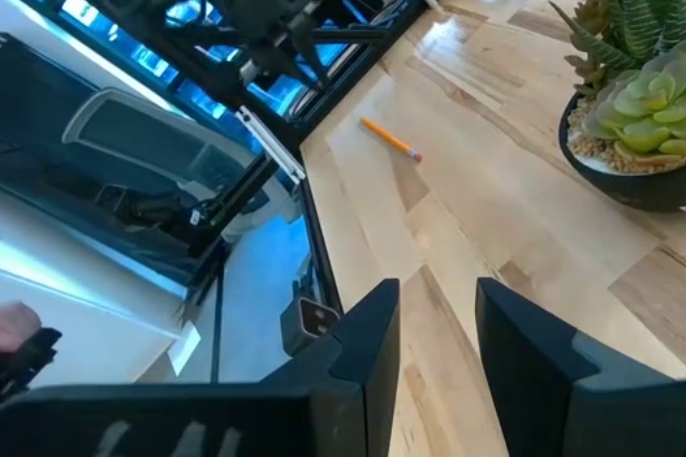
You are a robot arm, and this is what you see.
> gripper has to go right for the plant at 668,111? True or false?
true
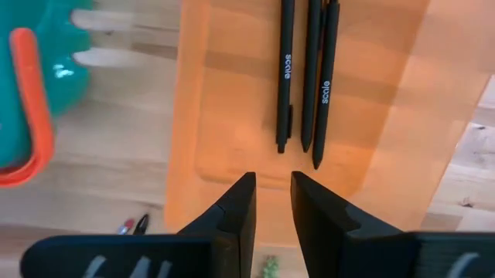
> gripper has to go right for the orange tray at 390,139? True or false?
true
